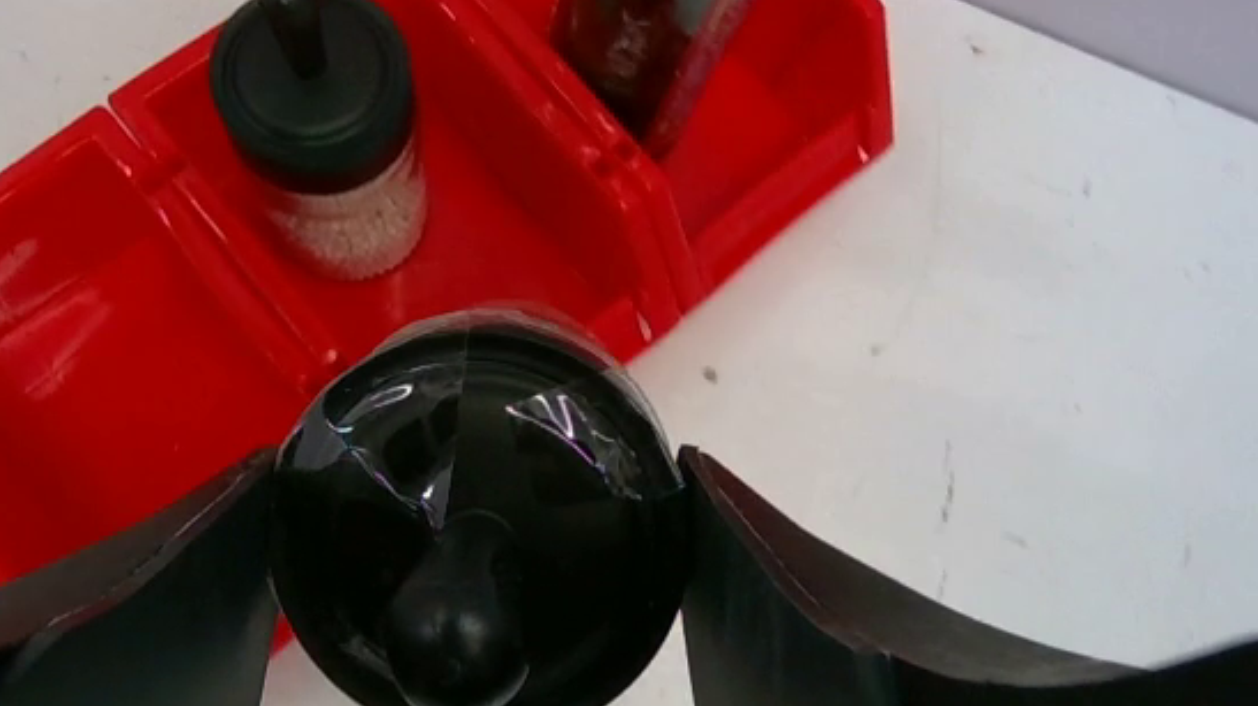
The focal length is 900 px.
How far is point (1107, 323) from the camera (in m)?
0.40
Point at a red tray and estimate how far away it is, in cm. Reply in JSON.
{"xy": [100, 327], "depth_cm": 35.8}
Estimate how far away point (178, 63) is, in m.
0.30
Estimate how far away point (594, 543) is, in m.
0.13
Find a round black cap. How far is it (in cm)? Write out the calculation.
Position in the image: (309, 63)
Endpoints: (241, 10), (393, 161)
Size in pixels = sqrt((393 - 241)^2 + (161 - 10)^2) = 214 px
Actual size: about 6.3 cm
Depth = focal length * actual size / size in pixels = 900 * 6.3 / 214 = 26.5 cm
